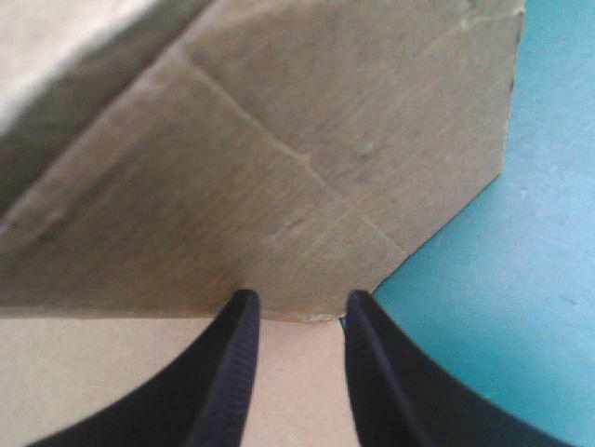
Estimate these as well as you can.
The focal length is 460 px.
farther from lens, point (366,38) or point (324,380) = Point (324,380)
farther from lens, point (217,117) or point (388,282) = Point (388,282)
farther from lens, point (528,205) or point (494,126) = Point (528,205)
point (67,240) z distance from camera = 3.0 inches
